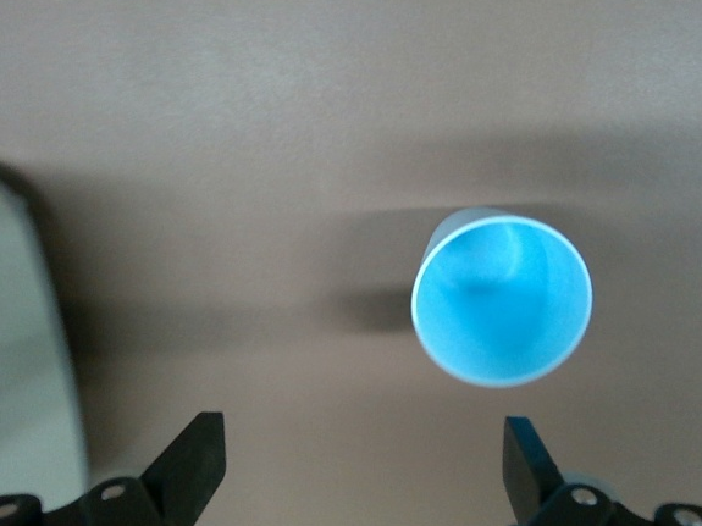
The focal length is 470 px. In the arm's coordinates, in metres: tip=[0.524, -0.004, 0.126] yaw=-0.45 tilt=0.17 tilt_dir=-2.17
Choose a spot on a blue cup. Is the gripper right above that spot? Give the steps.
Blue cup: at (503, 284)
Spot straight below the gripper: (383, 309)
Gap right in the picture ≈ 0.072 m
Gap up in the picture ≈ 0.018 m
Picture right, in the arm's axes = (cos(yaw), sin(yaw)) = (cos(-0.45), sin(-0.45)) = (0.900, -0.435)
Picture up, in the arm's axes = (-sin(yaw), cos(yaw)) = (0.435, 0.900)
Move = gap right × picture right + gap up × picture up = 0.072 × (0.900, -0.435) + 0.018 × (0.435, 0.900) = (0.073, -0.015) m
Goal = tip + move = (0.524, -0.004) + (0.073, -0.015) = (0.597, -0.019) m
Distance to move = √(0.073² + (-0.015)²) = 0.075 m
Lined up (within 0.02 m)? 0.075 ≥ 0.02, so no
